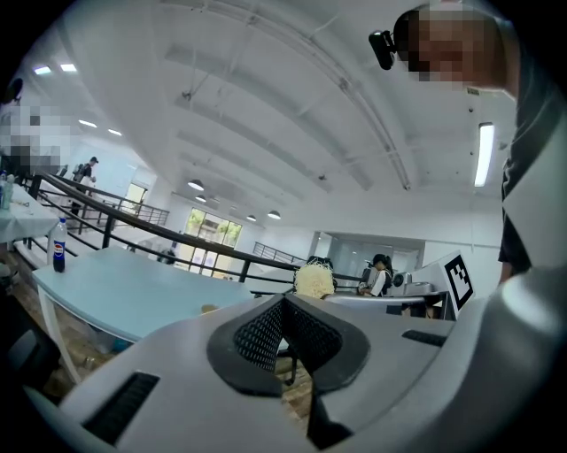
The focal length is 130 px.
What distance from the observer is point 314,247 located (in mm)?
5176

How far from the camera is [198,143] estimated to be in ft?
12.347

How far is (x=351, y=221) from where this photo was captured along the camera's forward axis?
3.908 m

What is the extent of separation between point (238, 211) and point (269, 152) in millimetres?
4308

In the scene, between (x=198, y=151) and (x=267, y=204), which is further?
(x=267, y=204)

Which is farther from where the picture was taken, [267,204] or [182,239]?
[267,204]

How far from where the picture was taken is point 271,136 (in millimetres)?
3172

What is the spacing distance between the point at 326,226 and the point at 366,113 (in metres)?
3.609

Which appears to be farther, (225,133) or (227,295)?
(225,133)

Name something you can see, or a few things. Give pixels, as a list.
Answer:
- bowl (210, 309)
- scrubber (312, 280)

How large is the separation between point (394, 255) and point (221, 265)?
8714mm

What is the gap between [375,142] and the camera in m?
2.109

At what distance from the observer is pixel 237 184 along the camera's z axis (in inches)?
228.68

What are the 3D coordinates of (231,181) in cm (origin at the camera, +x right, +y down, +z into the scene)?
(-224.7, -206.4, 562.9)

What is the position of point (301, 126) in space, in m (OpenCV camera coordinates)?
(0.404, -2.063, 2.343)

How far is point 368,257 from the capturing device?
463.5 centimetres

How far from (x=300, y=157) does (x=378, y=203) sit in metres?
2.621

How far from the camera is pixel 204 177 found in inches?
226.64
